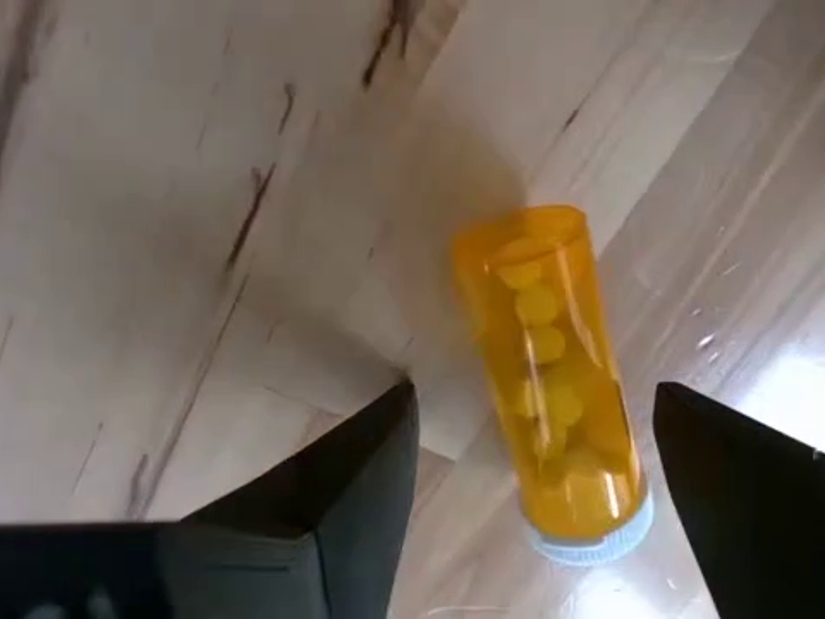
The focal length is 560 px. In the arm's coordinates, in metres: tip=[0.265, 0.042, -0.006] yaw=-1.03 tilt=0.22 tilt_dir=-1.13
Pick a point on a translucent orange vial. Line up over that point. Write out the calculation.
Translucent orange vial: at (523, 255)
Going straight down, the gripper lands at: (547, 405)
Offset right in the picture ≈ -0.008 m
Offset up in the picture ≈ 0.033 m
Picture right, in the arm's axes = (cos(yaw), sin(yaw)) = (cos(-1.03), sin(-1.03)) = (0.515, -0.857)
Picture up, in the arm's axes = (-sin(yaw), cos(yaw)) = (0.857, 0.515)
Move = offset right × picture right + offset up × picture up = -0.008 × (0.515, -0.857) + 0.033 × (0.857, 0.515) = (0.024, 0.024) m
Target = tip + move = (0.265, 0.042) + (0.024, 0.024) = (0.289, 0.066) m
Distance to move = √(0.024² + 0.024²) = 0.034 m
Lined up already (within 0.02 m)? 0.034 ≥ 0.02, so no
